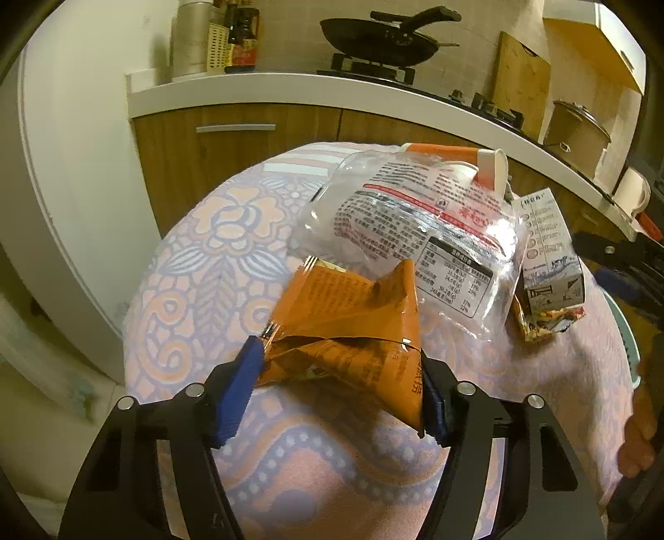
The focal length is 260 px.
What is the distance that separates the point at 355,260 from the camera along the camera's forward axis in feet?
0.507

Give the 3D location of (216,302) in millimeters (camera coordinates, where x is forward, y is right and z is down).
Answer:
(140, -69, 16)

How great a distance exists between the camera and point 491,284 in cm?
12.5

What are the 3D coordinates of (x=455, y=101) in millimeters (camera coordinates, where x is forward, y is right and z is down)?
(410, 266, -374)

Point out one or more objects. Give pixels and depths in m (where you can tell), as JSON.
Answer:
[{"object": "crumpled orange snack bag", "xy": [348, 327], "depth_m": 0.102}, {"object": "milk carton", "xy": [547, 258], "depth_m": 0.153}, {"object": "wok", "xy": [385, 40]}, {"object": "clear printed plastic bag", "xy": [415, 224]}, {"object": "white cabinet", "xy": [67, 175]}, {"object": "round table", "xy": [199, 266], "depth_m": 0.156}]

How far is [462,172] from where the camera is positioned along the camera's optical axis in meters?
0.173

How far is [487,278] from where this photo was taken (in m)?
0.125

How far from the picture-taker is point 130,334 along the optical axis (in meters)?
0.115

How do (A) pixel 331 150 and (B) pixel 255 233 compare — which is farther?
(A) pixel 331 150

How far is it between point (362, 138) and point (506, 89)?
0.864m

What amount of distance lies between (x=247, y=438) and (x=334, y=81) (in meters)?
0.425

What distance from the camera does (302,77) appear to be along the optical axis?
0.978ft

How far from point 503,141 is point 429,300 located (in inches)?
17.55

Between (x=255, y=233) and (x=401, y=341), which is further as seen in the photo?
(x=255, y=233)

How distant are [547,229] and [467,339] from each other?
0.444 ft

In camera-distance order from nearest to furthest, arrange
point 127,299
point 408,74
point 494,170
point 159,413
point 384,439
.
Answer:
point 159,413 → point 384,439 → point 494,170 → point 127,299 → point 408,74

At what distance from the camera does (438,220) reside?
137mm

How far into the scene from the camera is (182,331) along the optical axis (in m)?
0.123
